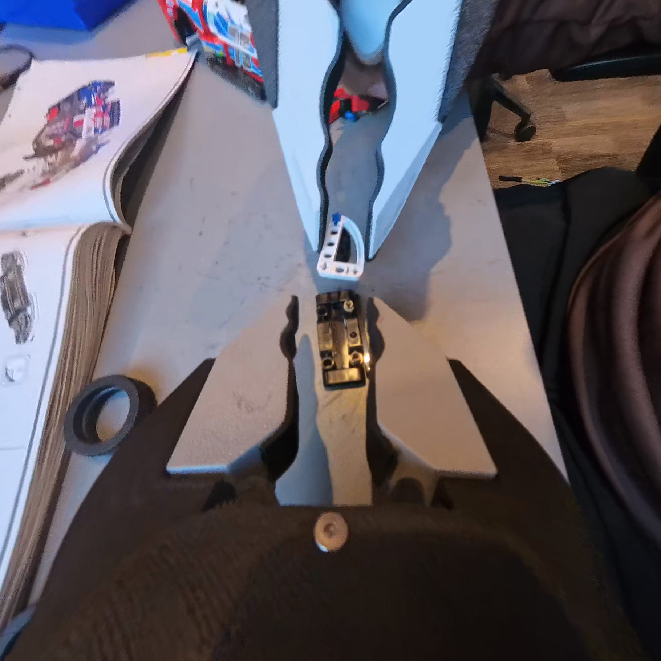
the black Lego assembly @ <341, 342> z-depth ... 16.7 cm
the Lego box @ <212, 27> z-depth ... 27.4 cm
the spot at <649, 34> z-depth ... 21.9 cm
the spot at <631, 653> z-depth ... 4.1 cm
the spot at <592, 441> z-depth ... 20.2 cm
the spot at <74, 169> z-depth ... 22.9 cm
